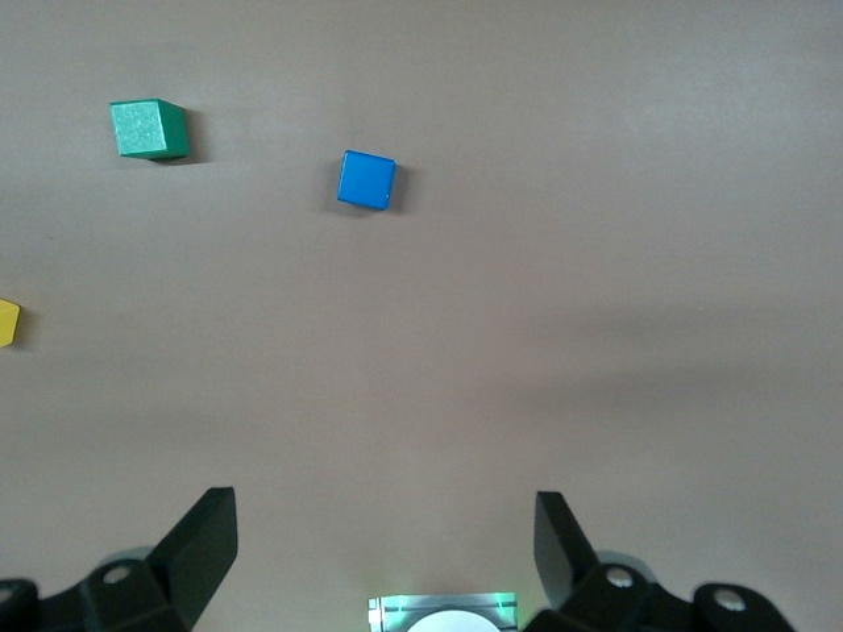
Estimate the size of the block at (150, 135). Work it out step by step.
Actual size ≈ 5.4 cm
Edge pixels: (147, 99), (152, 158)
Apparent size = √((152 − 147)² + (158 − 99)²) = 59 px
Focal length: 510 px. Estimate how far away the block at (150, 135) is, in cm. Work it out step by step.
Distance from the camera = focal length × actual size ÷ apparent size = 510 × 5.4 ÷ 59 = 46.7 cm
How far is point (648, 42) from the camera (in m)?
0.517
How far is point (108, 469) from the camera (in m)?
0.622
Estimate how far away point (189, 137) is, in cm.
53.5
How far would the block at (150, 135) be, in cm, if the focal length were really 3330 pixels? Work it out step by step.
Distance from the camera = focal length × actual size ÷ apparent size = 3330 × 5.4 ÷ 59 = 304.8 cm
